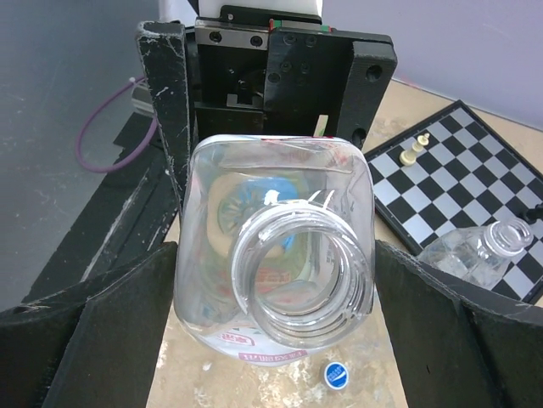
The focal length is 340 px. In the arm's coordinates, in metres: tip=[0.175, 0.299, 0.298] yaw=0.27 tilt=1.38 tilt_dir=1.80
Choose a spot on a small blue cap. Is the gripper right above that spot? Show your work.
Small blue cap: pixel (336, 374)
Spot straight below the gripper: (275, 249)
Gap right in the picture ≈ 0.115 m
Gap up in the picture ≈ -0.038 m
Picture right, in the arm's axes = (cos(yaw), sin(yaw)) = (cos(0.27), sin(0.27)) = (0.964, 0.267)
Picture up, in the arm's axes = (-sin(yaw), cos(yaw)) = (-0.267, 0.964)
Move = gap right × picture right + gap up × picture up = 0.115 × (0.964, 0.267) + (-0.038) × (-0.267, 0.964) = (0.121, -0.006) m
Goal = tip + move = (0.175, 0.299) + (0.121, -0.006) = (0.296, 0.293) m
Length of the move = √(0.121² + (-0.006)²) = 0.121 m
Lined up (within 0.02 m)? 0.121 ≥ 0.02, so no
